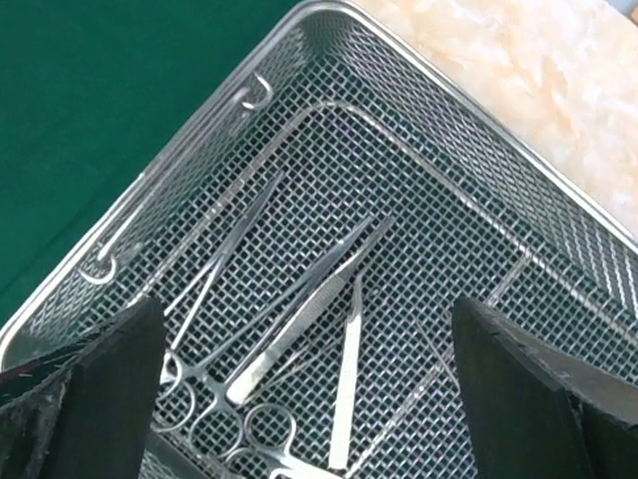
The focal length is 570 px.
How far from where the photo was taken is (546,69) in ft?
1.151

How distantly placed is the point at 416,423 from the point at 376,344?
0.050 metres

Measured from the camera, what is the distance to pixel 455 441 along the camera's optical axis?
321 millimetres

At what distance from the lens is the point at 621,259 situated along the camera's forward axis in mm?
292

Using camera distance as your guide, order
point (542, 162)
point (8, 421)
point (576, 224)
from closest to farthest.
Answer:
1. point (8, 421)
2. point (542, 162)
3. point (576, 224)

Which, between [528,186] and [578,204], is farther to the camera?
[528,186]

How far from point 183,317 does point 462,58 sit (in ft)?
0.751

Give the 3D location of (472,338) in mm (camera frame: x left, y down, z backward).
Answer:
(-34, 22, -126)

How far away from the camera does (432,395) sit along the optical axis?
0.324 metres

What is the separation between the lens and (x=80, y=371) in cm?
9.4

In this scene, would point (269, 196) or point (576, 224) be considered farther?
point (269, 196)

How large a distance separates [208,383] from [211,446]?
0.035 m

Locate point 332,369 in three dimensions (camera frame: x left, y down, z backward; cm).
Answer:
(-0.8, 7.3, -32.3)

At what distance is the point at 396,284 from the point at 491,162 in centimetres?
8.8

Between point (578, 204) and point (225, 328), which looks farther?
point (225, 328)

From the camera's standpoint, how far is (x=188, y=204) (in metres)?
0.331

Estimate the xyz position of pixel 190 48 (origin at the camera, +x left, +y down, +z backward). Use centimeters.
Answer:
(7.8, -11.6, -34.3)

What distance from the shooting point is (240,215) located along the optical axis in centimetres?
33.1

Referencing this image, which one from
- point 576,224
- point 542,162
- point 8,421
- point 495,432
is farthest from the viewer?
point 576,224

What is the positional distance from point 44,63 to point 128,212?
0.463 ft

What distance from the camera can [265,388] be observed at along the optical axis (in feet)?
1.034

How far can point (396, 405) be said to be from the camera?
32.5 cm

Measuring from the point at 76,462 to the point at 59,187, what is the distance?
27.3 cm
